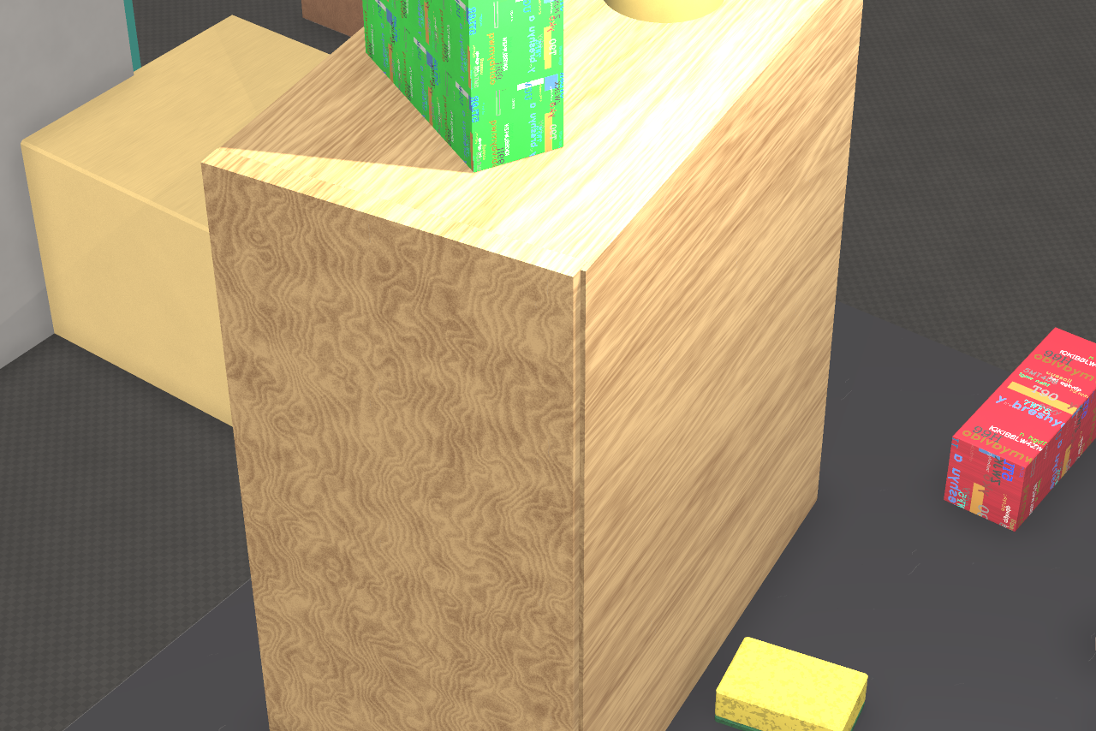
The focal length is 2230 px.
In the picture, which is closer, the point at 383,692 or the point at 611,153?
the point at 611,153

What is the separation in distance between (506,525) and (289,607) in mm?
243

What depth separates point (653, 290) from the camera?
1423 mm

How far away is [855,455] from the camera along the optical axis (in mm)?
1992

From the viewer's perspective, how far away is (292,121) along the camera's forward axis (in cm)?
144.1

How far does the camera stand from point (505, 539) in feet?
4.81

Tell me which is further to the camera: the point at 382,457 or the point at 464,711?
the point at 464,711

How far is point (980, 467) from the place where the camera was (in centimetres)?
189.8

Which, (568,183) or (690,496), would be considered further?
(690,496)

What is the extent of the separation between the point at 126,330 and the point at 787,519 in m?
1.39

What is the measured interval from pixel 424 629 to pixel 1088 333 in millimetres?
1794

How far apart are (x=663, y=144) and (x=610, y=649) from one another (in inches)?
14.48

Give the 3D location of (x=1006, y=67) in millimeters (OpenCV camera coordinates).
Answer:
(760, -494, 3697)

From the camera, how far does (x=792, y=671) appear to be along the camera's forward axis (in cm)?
173.7

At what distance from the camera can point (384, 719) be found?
5.399 feet

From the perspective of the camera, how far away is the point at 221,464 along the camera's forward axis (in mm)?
2918

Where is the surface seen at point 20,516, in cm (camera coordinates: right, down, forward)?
(-67.2, 19.2, 284.1)
